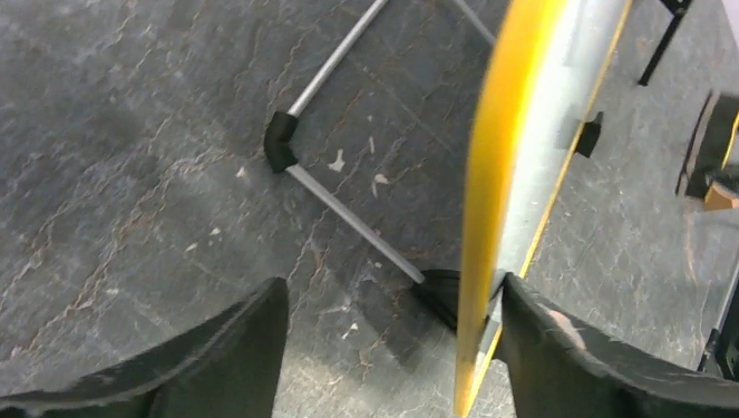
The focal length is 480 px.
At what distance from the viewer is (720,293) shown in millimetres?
465

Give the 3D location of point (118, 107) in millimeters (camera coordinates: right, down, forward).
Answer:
(-88, -36, 177)

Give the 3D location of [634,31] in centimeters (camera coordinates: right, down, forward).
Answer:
(23.7, -15.8, 42.0)

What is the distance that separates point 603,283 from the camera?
0.341 metres

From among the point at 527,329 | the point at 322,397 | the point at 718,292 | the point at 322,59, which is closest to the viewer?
the point at 527,329

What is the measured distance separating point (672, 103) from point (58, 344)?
51.1cm

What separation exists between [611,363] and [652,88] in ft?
1.424

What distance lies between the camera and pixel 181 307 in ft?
0.587

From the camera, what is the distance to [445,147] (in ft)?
0.872

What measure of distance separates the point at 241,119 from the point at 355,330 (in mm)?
104

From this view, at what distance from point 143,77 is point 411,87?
13.0 cm

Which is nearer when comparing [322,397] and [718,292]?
[322,397]

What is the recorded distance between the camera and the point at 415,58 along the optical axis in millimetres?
262

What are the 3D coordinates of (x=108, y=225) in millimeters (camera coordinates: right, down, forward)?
(-89, 6, 170)

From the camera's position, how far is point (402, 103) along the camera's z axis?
25.3 cm

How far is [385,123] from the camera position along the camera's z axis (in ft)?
0.800

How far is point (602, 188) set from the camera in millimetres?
357

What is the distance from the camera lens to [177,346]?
0.095 metres

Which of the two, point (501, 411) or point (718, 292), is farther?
point (718, 292)

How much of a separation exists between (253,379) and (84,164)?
0.349 feet

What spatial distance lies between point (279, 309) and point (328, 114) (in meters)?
0.118

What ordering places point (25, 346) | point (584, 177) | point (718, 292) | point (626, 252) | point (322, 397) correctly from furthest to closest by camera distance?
point (718, 292) > point (626, 252) > point (584, 177) > point (322, 397) > point (25, 346)
